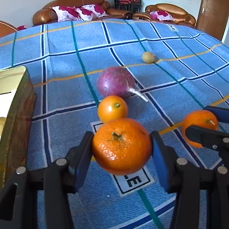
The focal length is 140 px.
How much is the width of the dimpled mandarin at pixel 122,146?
0.045 m

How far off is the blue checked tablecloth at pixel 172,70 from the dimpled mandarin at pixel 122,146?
0.234 m

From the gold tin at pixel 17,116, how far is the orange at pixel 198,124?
0.197 m

